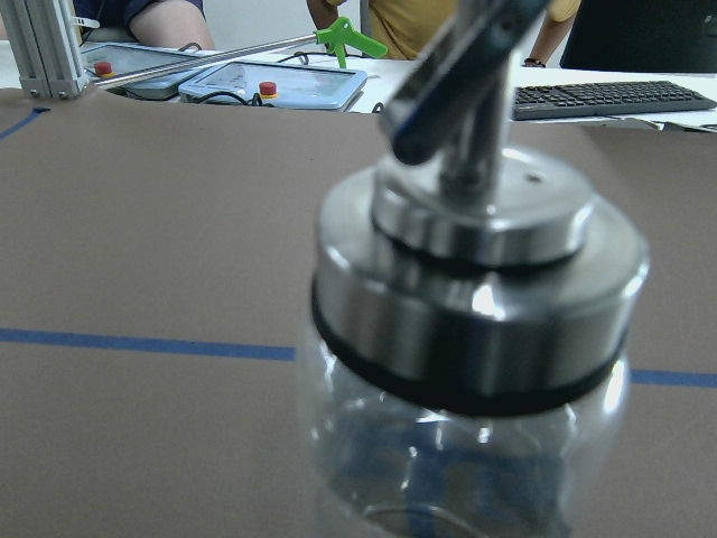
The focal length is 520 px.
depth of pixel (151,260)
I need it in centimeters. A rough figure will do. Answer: 35
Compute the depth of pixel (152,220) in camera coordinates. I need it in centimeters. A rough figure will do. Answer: 40
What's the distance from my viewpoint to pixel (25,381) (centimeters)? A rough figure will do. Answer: 26
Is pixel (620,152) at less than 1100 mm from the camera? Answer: Yes.
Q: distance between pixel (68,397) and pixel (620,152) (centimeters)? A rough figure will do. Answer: 54
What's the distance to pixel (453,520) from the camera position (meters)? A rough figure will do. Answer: 0.19
